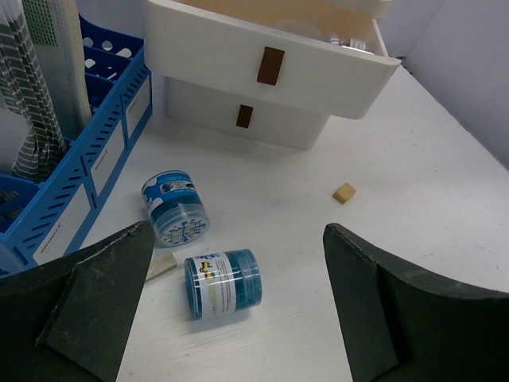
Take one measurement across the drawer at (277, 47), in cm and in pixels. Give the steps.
True size ≈ 25.4 cm
Opposite edges: (145, 19), (393, 72)
Size in pixels = sqrt((393 - 145)^2 + (72 - 19)^2) = 254 px
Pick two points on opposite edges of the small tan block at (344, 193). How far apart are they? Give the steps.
True size ≈ 3.4 cm
Opposite edges: (338, 201), (351, 185)
Size in pixels = sqrt((351 - 338)^2 + (201 - 185)^2) = 21 px
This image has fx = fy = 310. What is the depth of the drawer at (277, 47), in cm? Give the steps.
Depth = focal length * true size / size in pixels = 310 * 25.4 / 254 = 31.0 cm
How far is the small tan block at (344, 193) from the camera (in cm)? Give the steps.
Depth = focal length * true size / size in pixels = 310 * 3.4 / 21 = 50.2 cm
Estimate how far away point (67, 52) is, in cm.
26.7
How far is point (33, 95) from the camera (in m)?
0.226
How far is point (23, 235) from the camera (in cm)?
24.4
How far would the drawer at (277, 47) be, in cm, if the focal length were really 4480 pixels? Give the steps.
Depth = focal length * true size / size in pixels = 4480 * 25.4 / 254 = 448.0 cm
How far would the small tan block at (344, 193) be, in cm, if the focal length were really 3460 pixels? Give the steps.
Depth = focal length * true size / size in pixels = 3460 * 3.4 / 21 = 560.2 cm
